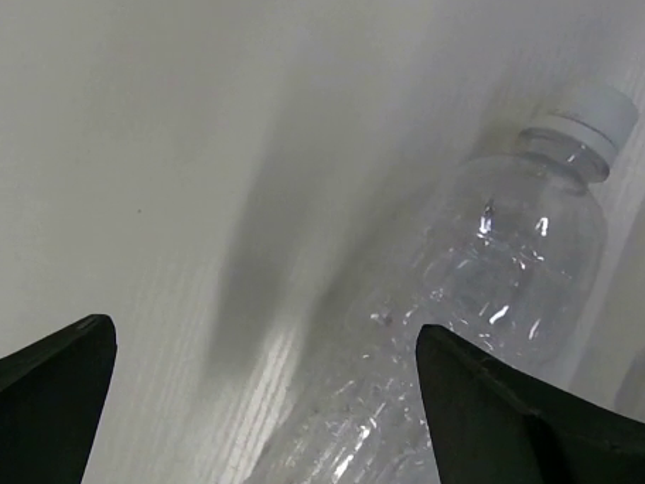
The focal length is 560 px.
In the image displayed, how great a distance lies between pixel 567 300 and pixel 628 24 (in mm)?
111

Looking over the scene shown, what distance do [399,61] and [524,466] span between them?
186 millimetres

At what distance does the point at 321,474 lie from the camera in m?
0.23

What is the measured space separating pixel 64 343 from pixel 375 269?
138 millimetres

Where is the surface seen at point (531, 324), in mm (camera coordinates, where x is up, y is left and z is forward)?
(-33, -83, 225)

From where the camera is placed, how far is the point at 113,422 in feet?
0.77

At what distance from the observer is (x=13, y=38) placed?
24.8 centimetres

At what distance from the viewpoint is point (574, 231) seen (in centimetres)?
22.6

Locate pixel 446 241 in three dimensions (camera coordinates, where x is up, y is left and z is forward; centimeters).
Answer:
(0.0, -5.0, 22.9)

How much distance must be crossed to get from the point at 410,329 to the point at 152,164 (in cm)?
13.1

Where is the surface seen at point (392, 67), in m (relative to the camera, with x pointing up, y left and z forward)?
(0.072, -0.029, 0.235)

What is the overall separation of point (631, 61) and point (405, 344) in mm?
143

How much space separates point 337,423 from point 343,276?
0.201 feet

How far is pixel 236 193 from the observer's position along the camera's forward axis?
0.24m

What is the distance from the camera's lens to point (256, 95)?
23.9 cm

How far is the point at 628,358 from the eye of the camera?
222 millimetres

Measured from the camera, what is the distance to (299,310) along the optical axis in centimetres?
23.2

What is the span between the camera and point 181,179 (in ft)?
0.78
